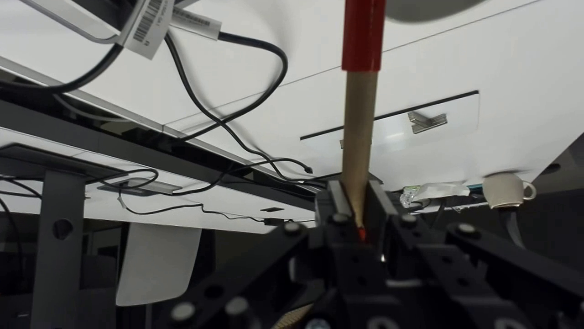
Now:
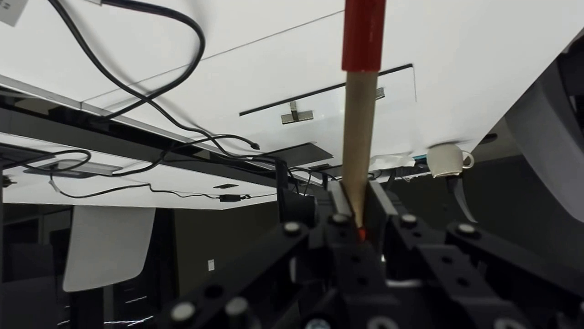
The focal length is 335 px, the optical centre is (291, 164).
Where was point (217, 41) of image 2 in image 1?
[295, 69]
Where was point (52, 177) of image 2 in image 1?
[120, 194]
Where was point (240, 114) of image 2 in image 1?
[300, 138]
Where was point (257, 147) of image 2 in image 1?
[310, 171]
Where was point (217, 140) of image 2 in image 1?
[275, 163]
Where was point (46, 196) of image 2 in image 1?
[111, 212]
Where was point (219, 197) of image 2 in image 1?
[263, 220]
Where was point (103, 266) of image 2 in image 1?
[152, 283]
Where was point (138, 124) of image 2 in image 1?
[207, 147]
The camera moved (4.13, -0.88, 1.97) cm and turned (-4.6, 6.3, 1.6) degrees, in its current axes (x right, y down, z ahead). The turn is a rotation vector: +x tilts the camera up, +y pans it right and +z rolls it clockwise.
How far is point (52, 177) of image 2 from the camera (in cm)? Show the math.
In image 1: (120, 194)
Lens distortion: small
Corrected for the turn = (120, 194) rotated by (4.6, -6.3, -1.6) degrees = (72, 174)
Disparity in x = 72 - 52 = 20 px
Pixels from centre = 72 - 291 = -219 px
Depth = (focal length * move right - pixels from centre * move ahead) / disparity = (335 * 4.13 - (-219) * 1.97) / 20 = (1383.55 - (-431.43)) / 20 = 1814.98 / 20 = 90.7 cm
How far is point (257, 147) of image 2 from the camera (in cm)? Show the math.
In image 1: (310, 171)
Lens distortion: small
Corrected for the turn = (310, 171) rotated by (4.6, -6.3, -1.6) degrees = (273, 144)
Disparity in x = 273 - 257 = 16 px
Pixels from centre = 273 - 291 = -18 px
Depth = (focal length * move right - pixels from centre * move ahead) / disparity = (335 * 4.13 - (-18) * 1.97) / 16 = (1383.55 - (-35.46)) / 16 = 1419.01 / 16 = 88.7 cm
